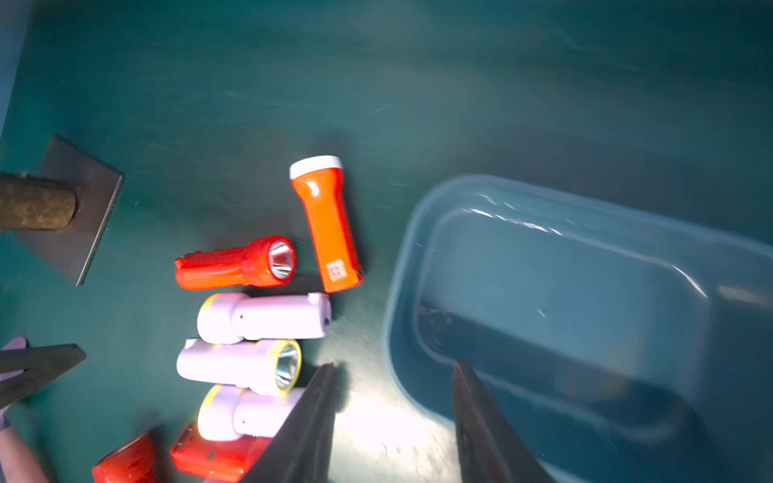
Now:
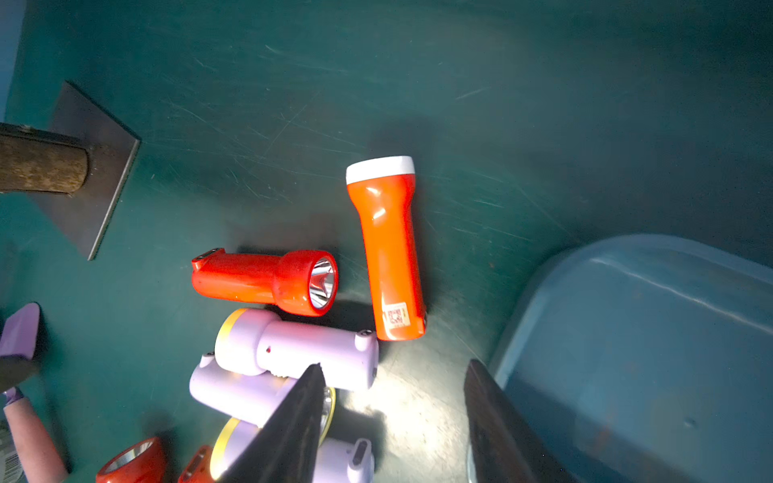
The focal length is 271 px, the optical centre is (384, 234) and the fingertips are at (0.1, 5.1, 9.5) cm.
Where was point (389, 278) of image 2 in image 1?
[328, 243]
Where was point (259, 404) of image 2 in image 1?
[238, 365]
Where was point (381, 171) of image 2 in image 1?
[315, 166]
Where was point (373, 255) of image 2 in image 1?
[315, 229]
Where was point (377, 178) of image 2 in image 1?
[313, 171]
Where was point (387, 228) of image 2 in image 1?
[323, 206]
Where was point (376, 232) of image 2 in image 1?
[315, 209]
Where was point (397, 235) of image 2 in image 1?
[332, 211]
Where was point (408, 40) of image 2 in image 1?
[332, 77]
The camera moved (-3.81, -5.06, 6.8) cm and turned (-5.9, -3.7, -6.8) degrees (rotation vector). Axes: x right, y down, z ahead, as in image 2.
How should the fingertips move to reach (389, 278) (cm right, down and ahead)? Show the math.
In image 1: (328, 243)
Lens distortion: small
With the camera's turn undone = (328, 243) rotated by (5.9, 3.7, 6.8) degrees = (347, 210)
Parallax in y = 210 − 278 = -68 px
Pixels from centre = 210 − 234 = -24 px
Depth = (focal length × move down − pixels from centre × move ahead) ÷ parallax = (271 × (-5.06) − (-24) × 6.8) ÷ (-68) = (-1371.26 − (-163.2)) ÷ (-68) = -1208.06 ÷ (-68) = 17.8 cm
Right of the camera ≈ 0.4 cm
Down from the camera ≈ 2.7 cm
From the fingertips = (right, down, depth) − fingertips = (0.4, 2.7, 17.8) − (0.1, 5.1, 9.5) = (0.3, -2.4, 8.3) cm
Would closing now pinch that exact spot? no
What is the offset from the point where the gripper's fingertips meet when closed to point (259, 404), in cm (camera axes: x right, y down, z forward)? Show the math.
In image 1: (238, 365)
Lens distortion: small
With the camera's turn undone = (238, 365) rotated by (5.9, 3.7, 6.8) degrees = (253, 313)
Parallax in y = 313 − 404 = -91 px
Pixels from centre = 313 − 234 = 79 px
Depth = (focal length × move down − pixels from centre × move ahead) ÷ parallax = (271 × (-5.06) − 79 × 6.8) ÷ (-91) = (-1371.26 − 537.2) ÷ (-91) = -1908.46 ÷ (-91) = 21.0 cm
Right of the camera ≈ -9.7 cm
Down from the camera ≈ 12.3 cm
From the fingertips = (right, down, depth) − fingertips = (-9.7, 12.3, 21.0) − (0.1, 5.1, 9.5) = (-9.8, 7.2, 11.5) cm
Would closing now pinch that exact spot? no
